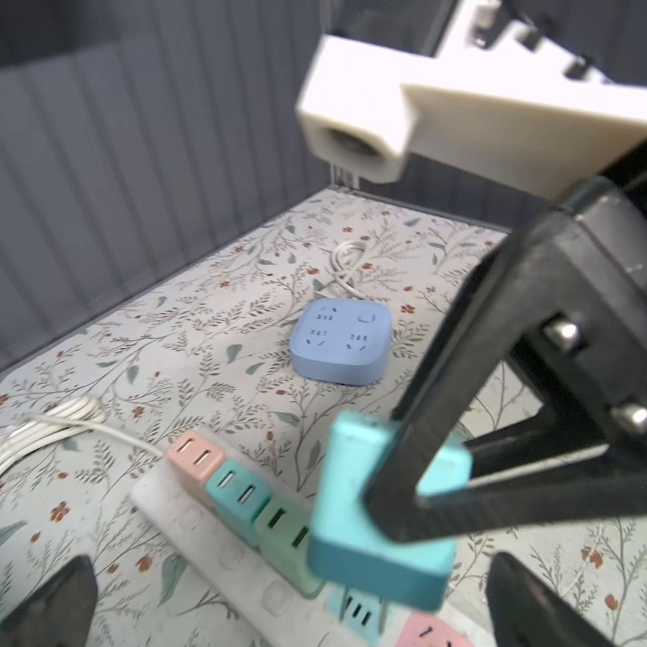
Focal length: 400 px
Q1. Not the length, the width: how wide is the blue square socket box? Give it in m. No need to be exact. Format: JSON
A1. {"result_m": 0.10}

Q2. Between the blue square socket box and the plug, which is nearer the lens? Format: JSON
A2. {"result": "plug"}

Q3. Estimate depth: the white power strip. Give it in m. No need to be exact. Format: JSON
A3. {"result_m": 0.24}

